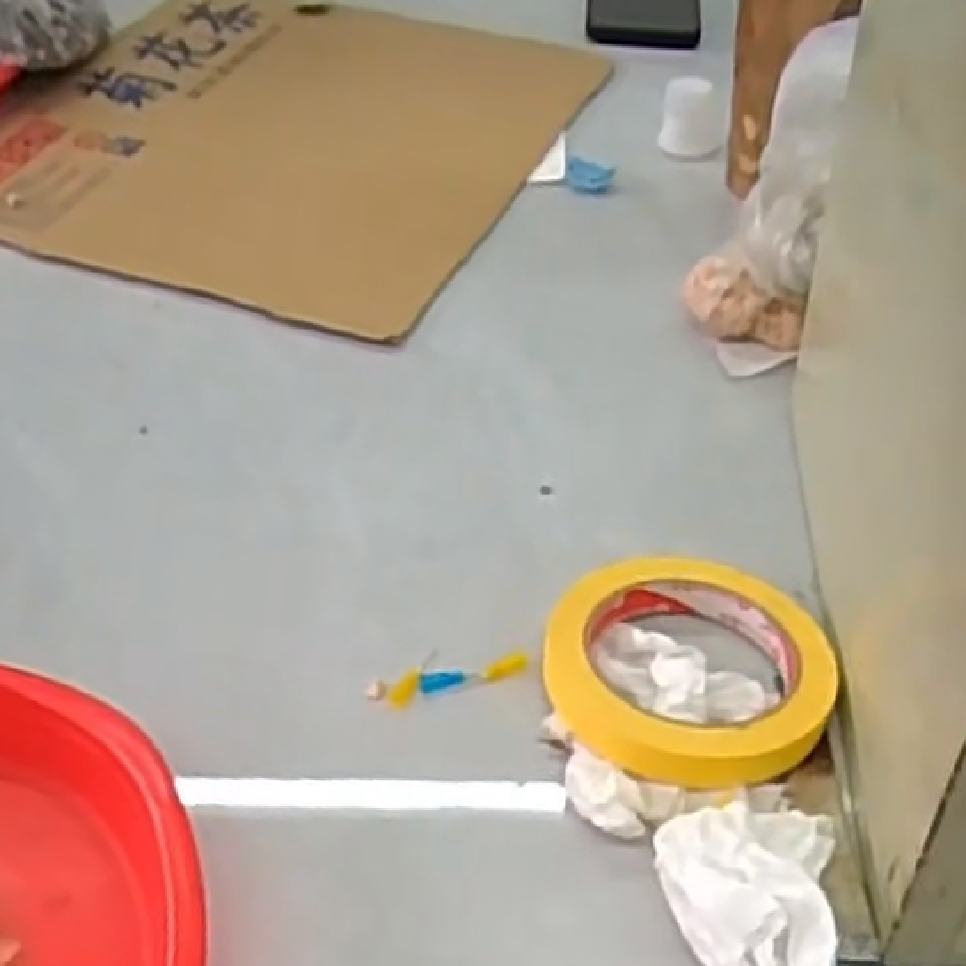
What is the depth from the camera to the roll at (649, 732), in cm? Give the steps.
Edges: (541, 673), (839, 673)
Physical span across the line of sight ≈ 11.2 cm
Apparent span = 839 - 541 = 298 px
Focal length ≈ 1370 px
Distance from the camera = focal length * physical span / apparent span = 1370 * 11.2 / 298 = 51.5 cm
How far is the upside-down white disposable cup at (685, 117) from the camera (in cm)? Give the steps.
Edges: (688, 76), (688, 159)
Physical span across the line of sight ≈ 5.0 cm
Apparent span = 159 - 76 = 83 px
Distance from the camera = focal length * physical span / apparent span = 1370 * 5.0 / 83 = 82.5 cm
